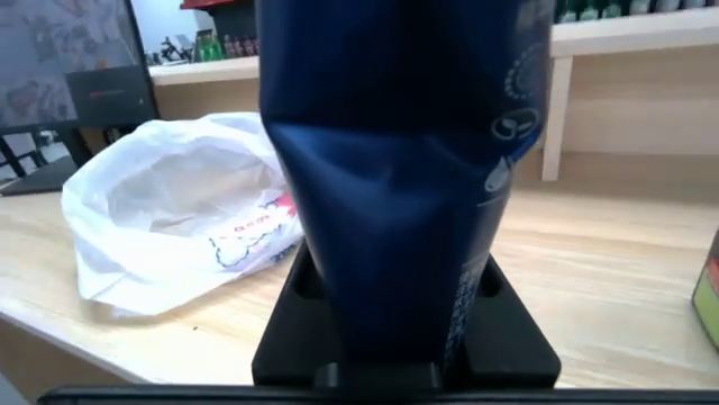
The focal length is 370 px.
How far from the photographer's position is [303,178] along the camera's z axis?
0.174ft

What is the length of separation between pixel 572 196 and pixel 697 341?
0.698 ft

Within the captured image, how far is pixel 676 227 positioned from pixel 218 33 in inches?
108.86

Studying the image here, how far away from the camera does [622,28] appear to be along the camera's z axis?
15.84 inches

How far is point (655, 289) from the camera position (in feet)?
1.014

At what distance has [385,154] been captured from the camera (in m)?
0.049

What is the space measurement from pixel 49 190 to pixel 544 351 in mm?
936

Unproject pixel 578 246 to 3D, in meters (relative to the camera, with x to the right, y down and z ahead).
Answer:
(0.222, 0.044, 0.370)

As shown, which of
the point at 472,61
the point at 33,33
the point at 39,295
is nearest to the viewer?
the point at 472,61

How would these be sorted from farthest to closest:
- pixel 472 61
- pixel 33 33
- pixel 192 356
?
pixel 33 33 > pixel 192 356 > pixel 472 61

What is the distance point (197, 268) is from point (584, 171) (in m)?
0.497

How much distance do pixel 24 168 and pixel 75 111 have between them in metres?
0.585

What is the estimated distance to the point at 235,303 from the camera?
37.1cm

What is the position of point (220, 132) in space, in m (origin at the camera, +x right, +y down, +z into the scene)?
(-0.201, -0.103, 0.530)

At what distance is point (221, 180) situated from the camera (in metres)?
0.594

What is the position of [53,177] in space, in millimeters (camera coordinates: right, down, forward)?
(-651, -56, 770)

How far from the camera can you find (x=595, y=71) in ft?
1.531

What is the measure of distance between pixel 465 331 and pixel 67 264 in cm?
57.4

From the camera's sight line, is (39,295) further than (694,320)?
Yes

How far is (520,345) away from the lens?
0.070 meters

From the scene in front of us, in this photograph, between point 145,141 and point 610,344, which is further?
point 145,141

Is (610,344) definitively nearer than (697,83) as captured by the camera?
Yes

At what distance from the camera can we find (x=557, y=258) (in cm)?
36.0
